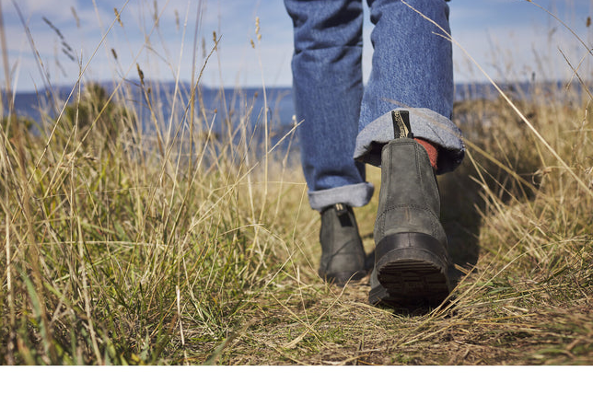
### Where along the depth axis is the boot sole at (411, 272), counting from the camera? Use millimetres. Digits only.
884

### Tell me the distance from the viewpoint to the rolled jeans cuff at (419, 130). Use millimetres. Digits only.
978

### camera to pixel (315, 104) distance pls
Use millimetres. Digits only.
1255

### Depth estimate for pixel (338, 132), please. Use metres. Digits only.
1.240

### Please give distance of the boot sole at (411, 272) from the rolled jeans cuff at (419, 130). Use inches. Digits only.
9.0

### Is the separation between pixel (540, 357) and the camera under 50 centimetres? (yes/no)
No.

